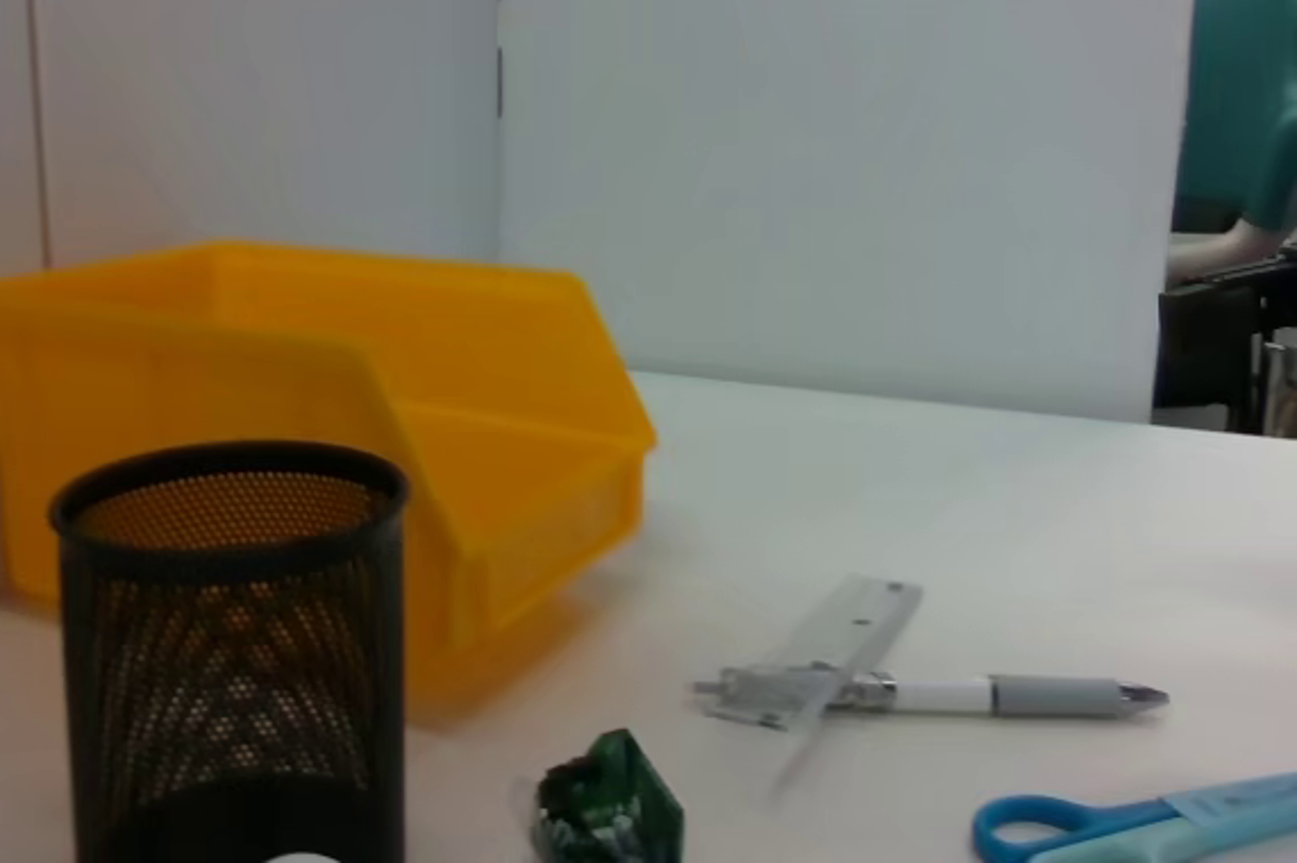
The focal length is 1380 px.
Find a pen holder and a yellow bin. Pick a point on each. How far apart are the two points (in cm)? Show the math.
Pen holder: pixel (230, 568), depth: about 29.0 cm
Yellow bin: pixel (482, 375), depth: about 54.0 cm
Difference in the image plane: about 5.0 cm
Depth difference = 54.0 - 29.0 = 25.0 cm
Straight-line distance = sqrt(difference in the image plane^2 + depth difference^2) = sqrt(5.0^2 + 25.0^2) = 25.5 cm
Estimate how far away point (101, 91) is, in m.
0.549
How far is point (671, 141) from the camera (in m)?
0.849
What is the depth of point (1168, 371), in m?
2.036
